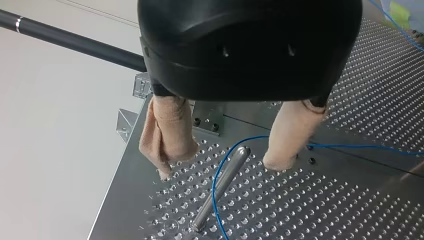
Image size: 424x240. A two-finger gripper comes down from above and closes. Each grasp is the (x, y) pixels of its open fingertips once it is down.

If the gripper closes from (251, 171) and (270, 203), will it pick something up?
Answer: No

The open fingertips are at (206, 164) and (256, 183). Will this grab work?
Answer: Yes

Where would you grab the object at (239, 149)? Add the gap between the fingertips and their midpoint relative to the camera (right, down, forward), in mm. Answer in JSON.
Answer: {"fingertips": [[214, 168], [249, 179]], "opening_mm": 34, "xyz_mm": [15, 40, 273]}

